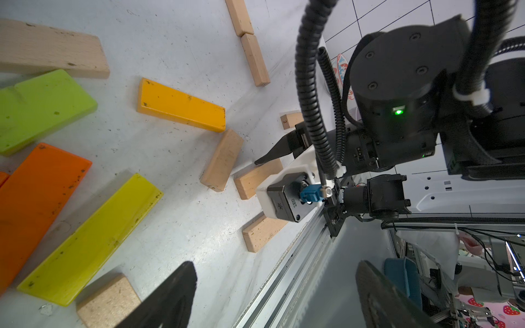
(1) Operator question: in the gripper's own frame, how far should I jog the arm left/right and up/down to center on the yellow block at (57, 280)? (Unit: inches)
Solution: left: 5.5, down: 1.1
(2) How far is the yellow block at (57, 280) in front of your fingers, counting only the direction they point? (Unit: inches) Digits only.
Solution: 0.5
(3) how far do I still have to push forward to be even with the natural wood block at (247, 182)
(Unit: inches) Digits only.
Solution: 5.9
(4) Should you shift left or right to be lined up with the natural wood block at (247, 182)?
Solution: left
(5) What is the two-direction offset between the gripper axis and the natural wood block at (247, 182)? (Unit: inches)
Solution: left: 1.3, down: 1.8
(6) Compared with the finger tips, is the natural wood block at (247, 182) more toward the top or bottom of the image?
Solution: top
